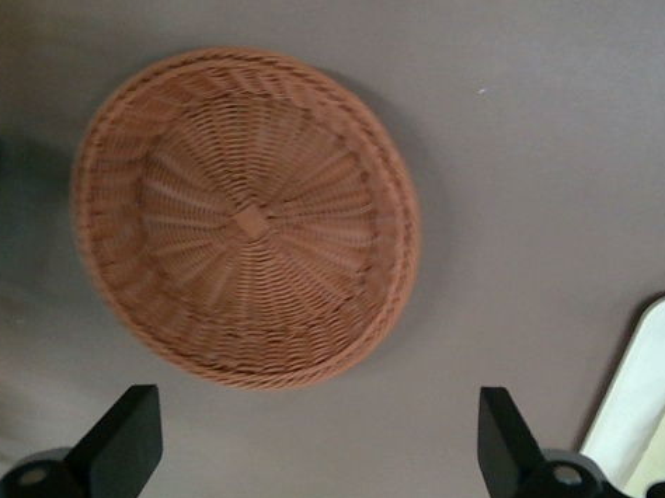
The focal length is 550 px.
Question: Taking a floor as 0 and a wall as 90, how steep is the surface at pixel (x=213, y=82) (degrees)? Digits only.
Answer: 60

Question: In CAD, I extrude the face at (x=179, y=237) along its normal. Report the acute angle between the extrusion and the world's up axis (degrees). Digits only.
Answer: 3

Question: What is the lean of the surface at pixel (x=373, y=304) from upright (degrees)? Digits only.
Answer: 29

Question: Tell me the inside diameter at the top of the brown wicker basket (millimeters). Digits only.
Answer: 274

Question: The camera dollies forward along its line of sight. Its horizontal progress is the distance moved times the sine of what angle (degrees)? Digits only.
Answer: 23

